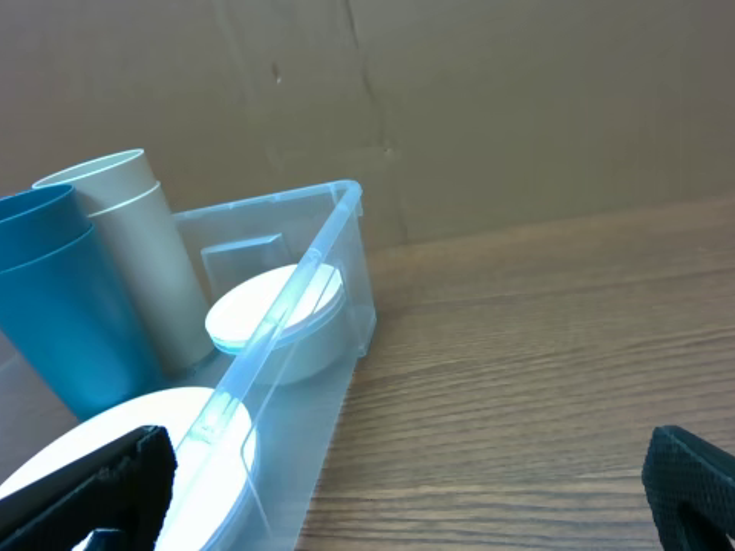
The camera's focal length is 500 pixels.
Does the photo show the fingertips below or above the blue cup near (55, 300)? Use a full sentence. In the photo, the fingertips are below the blue cup near (55, 300).
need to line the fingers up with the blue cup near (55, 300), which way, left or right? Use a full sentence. Aligning the TCP with the blue cup near (55, 300) requires a shift to the left.
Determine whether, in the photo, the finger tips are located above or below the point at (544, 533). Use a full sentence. In the photo, the finger tips are above the point at (544, 533).
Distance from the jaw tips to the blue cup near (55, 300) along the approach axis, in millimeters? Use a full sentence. The axial distance from the jaws to the blue cup near (55, 300) is 238 mm.
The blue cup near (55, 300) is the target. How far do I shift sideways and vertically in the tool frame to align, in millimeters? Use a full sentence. Aligning the claw with the blue cup near (55, 300) in gripper coordinates takes 249 mm left and 92 mm down.
